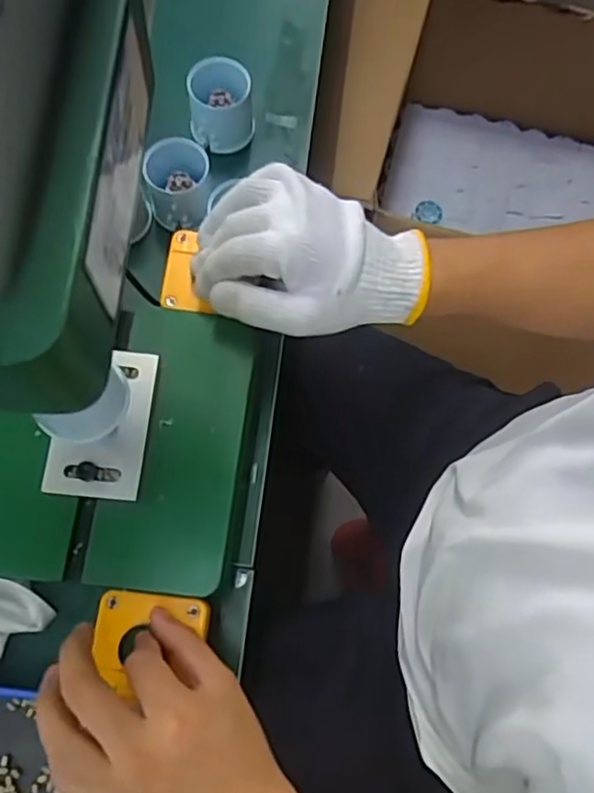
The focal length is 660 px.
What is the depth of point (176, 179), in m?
0.50
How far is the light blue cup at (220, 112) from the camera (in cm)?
54.9
